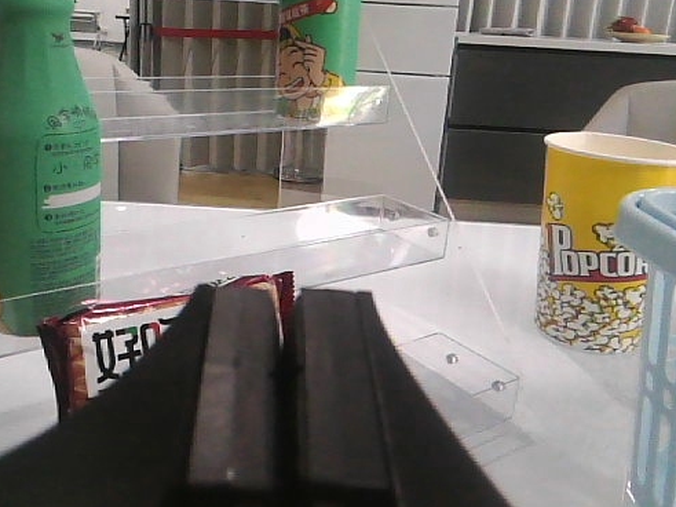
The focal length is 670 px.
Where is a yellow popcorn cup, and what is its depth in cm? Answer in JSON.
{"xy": [591, 278], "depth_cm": 57.4}
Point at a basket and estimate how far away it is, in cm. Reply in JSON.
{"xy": [673, 226], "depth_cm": 32.9}
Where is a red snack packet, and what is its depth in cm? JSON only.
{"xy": [92, 345], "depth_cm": 32.7}
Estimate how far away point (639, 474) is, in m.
0.388
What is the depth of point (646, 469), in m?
0.380
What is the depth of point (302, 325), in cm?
10.0
